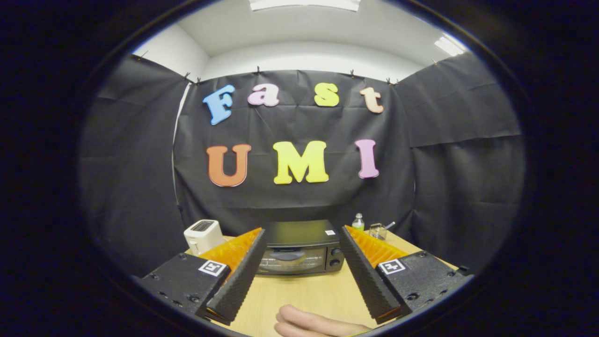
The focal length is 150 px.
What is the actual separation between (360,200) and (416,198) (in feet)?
1.84

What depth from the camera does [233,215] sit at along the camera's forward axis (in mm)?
943

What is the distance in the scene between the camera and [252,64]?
3.459 ft

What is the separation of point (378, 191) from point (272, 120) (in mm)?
1004

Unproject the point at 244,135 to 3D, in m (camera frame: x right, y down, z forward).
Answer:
(-0.420, -0.324, 1.007)

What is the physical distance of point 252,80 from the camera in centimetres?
105.1

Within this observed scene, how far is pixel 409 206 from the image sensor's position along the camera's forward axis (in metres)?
1.07

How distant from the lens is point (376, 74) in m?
1.18

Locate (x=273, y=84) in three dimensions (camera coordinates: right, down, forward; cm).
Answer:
(-25.5, -88.5, 107.5)

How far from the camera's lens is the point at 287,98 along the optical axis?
107.1 centimetres

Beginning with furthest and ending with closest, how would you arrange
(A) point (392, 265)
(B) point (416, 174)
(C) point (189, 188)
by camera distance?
(B) point (416, 174) > (C) point (189, 188) > (A) point (392, 265)

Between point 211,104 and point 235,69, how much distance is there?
50.7cm

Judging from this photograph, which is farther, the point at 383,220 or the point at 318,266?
the point at 383,220

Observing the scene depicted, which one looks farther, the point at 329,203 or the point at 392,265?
the point at 329,203

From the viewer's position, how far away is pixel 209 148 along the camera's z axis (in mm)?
961

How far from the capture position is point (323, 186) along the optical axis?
1.03 m

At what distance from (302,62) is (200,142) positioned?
4.103 feet

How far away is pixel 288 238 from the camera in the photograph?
49.7cm

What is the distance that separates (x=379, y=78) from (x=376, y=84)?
17.3 cm

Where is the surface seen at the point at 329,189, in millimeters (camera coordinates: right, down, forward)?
(178, 115, 1026)

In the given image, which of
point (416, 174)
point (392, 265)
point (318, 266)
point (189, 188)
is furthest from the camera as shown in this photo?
point (416, 174)

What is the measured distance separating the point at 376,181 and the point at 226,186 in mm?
1091

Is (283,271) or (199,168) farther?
(199,168)
